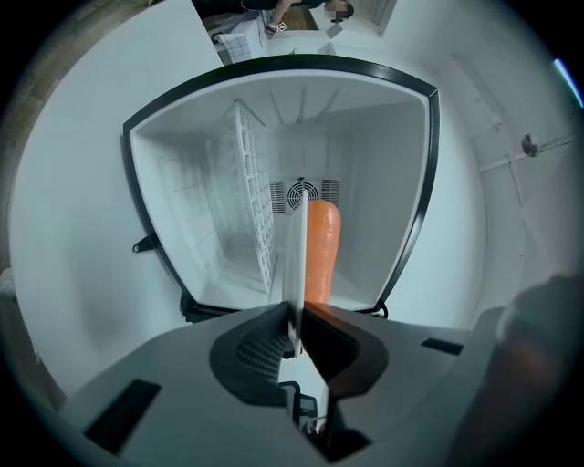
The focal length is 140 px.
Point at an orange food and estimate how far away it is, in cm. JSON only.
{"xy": [323, 229], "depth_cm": 12.7}
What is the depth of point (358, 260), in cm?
30.8
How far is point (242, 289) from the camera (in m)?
0.309
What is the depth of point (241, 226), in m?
0.395
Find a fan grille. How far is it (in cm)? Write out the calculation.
Position in the image: (295, 193)
Edges: (287, 199), (314, 187)
Span in the image = √((314 − 287)² + (199 − 187)²) = 30 px
Physical span ≈ 8.0 cm
Distance from the camera = focal length × physical span / span in the image = 140 × 8.0 / 30 = 37.3 cm
